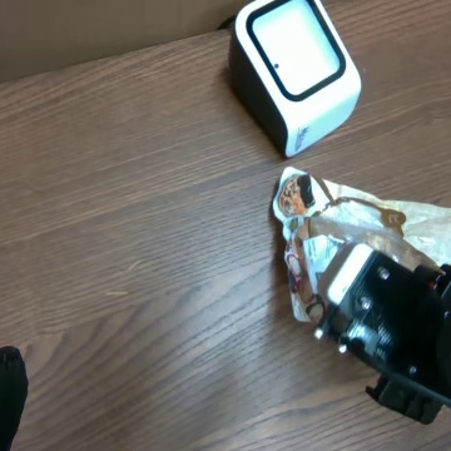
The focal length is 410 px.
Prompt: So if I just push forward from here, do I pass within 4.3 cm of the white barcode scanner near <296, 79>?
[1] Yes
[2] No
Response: 2

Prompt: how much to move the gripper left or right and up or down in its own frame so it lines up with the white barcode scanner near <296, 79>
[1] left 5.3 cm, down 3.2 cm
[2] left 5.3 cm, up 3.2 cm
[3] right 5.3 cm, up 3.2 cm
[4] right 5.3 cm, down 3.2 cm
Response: 3

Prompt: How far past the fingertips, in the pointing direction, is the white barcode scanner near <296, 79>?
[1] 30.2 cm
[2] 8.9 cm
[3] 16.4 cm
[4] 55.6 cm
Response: 1

